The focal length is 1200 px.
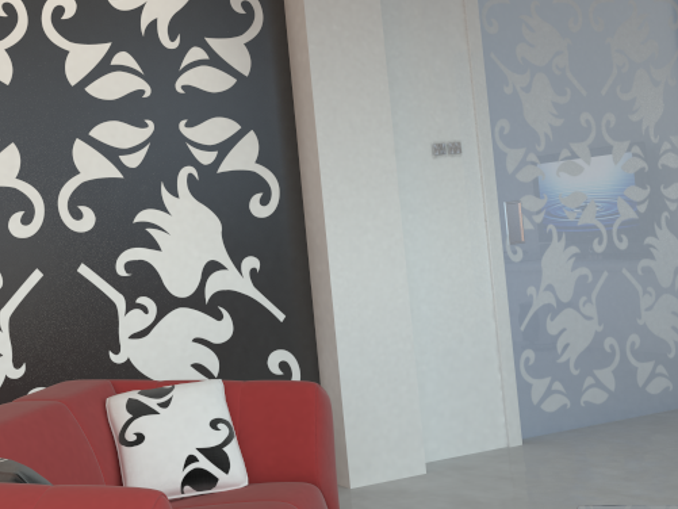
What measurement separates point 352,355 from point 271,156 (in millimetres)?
981

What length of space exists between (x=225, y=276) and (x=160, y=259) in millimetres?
320

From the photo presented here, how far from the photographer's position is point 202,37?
537cm

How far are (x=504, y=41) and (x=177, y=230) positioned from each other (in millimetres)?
2098

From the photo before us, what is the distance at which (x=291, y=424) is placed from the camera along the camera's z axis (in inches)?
157

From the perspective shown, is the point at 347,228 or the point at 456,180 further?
the point at 456,180

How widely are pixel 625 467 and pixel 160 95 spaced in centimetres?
263

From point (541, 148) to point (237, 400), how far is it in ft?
9.52

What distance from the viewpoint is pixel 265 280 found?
551cm

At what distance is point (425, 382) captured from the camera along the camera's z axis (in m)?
5.90

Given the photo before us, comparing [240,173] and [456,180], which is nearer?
[240,173]

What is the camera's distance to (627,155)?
663 centimetres

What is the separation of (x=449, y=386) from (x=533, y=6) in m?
2.05

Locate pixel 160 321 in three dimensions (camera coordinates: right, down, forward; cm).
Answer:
(-79, 29, 527)

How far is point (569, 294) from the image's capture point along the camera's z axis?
642 centimetres

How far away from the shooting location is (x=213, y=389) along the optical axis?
4008 millimetres

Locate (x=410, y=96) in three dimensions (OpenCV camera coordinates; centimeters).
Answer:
(35, -77, 588)

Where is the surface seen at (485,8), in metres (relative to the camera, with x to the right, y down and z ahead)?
(0.75, -1.27, 6.21)

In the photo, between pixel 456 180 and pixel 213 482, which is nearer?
pixel 213 482

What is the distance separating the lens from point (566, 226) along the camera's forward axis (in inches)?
253

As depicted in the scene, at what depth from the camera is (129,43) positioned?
17.1 ft

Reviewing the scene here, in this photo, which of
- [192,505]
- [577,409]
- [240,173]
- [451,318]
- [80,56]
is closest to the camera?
[192,505]

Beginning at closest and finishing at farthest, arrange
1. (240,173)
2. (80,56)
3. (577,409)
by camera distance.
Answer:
1. (80,56)
2. (240,173)
3. (577,409)
